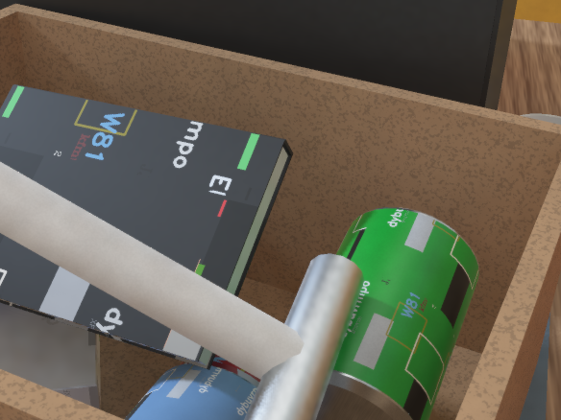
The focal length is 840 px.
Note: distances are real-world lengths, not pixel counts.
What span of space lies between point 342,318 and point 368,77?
224 mm

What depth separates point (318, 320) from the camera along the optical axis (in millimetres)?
357

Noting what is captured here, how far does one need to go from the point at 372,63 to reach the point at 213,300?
0.249 m

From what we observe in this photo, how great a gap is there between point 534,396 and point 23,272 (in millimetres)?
314

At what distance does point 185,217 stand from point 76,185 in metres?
0.070

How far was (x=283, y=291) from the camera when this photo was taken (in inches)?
23.60

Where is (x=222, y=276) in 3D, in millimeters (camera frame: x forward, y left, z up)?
(415, 28, -33)

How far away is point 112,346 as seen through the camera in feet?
1.797

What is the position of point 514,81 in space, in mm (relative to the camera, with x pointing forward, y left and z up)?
(932, -261, 144)

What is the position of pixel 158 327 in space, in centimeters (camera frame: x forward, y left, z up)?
(41.3, 5.9, -5.7)

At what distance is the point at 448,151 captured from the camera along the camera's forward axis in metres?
0.489

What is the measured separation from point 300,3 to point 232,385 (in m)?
0.251

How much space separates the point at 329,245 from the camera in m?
0.563

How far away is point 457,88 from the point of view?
1.727 ft

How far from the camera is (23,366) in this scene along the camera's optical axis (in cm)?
49.1

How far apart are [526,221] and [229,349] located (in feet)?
0.740

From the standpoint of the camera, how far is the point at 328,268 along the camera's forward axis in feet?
1.241

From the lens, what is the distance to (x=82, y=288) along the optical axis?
43.4cm
